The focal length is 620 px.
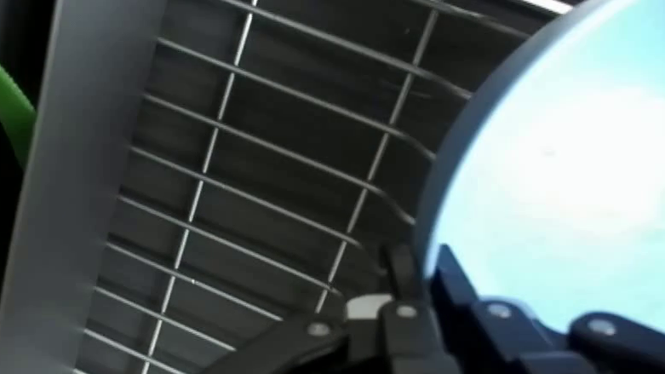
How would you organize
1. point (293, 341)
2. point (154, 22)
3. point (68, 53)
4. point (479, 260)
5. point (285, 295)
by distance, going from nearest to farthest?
point (293, 341)
point (479, 260)
point (68, 53)
point (154, 22)
point (285, 295)

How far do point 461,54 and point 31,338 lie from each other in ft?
0.816

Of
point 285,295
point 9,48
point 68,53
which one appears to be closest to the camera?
point 68,53

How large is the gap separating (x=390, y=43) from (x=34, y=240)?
187 mm

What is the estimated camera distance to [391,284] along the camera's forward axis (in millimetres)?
148

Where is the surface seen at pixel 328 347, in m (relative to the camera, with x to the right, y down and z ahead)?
(-0.001, 0.030, 0.114)

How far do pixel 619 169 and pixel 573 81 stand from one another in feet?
0.115

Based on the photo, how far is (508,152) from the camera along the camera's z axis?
18.4 cm

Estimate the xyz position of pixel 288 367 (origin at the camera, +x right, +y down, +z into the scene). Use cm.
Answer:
(-0.8, 3.1, 10.7)

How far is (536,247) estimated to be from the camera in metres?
0.197

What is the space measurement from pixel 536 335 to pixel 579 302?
0.093 metres

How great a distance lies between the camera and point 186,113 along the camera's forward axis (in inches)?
13.14

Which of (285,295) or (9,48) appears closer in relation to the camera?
(9,48)

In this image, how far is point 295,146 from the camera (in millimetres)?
329

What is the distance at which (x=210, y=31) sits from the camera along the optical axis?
1.061ft

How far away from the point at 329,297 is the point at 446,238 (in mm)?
172

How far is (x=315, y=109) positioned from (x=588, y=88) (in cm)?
16.5

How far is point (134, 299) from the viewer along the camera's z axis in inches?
14.56

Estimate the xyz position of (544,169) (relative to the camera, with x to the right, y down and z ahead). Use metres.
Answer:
(0.063, -0.005, 0.189)

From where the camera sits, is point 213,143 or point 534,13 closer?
point 534,13

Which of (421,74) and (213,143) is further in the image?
(213,143)

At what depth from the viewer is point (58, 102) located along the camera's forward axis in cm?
24.0

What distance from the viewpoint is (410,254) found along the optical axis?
0.527ft
